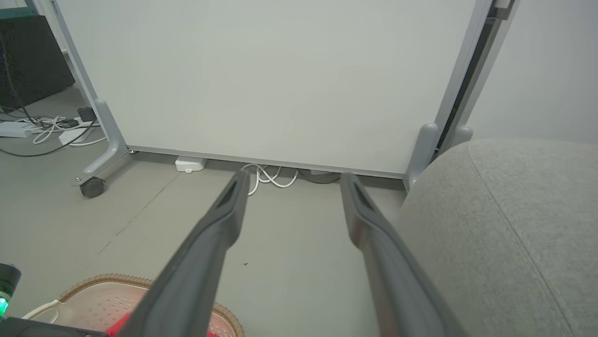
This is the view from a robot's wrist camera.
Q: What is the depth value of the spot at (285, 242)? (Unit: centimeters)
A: Approximately 56.3 cm.
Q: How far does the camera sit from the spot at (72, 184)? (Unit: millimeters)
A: I'd estimate 733 mm.
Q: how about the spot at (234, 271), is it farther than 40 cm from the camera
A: Yes
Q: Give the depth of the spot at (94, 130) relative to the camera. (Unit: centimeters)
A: The depth is 102.6 cm.
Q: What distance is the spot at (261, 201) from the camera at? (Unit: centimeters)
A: About 67.7 cm.
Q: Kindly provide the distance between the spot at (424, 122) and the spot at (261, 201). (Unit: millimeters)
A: It comes to 483 mm.
